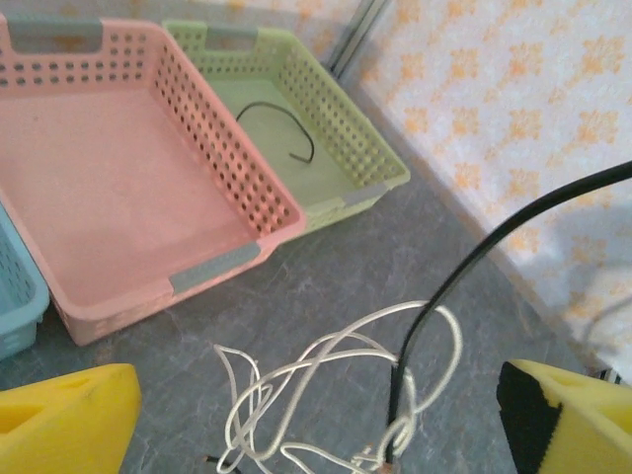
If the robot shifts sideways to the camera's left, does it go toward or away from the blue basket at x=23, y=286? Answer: toward
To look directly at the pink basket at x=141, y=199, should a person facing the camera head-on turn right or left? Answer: right
